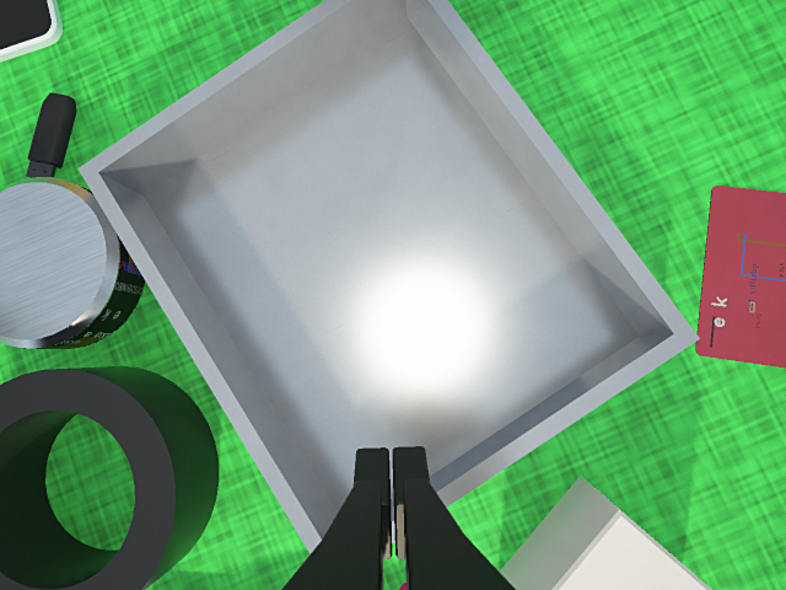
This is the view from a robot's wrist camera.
Up/down (gripper camera) from the tool axis to the tray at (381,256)	Up.
Up/down (gripper camera) from the tool axis to the card	Up.
Up/down (gripper camera) from the tool axis to the can	Up.
Up/down (gripper camera) from the tool axis to the plug	Up.
Up/down (gripper camera) from the tool axis to the point at (265,530)	Down.
the roll of tape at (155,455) left-right offset relative to the gripper	10.1 cm to the left.
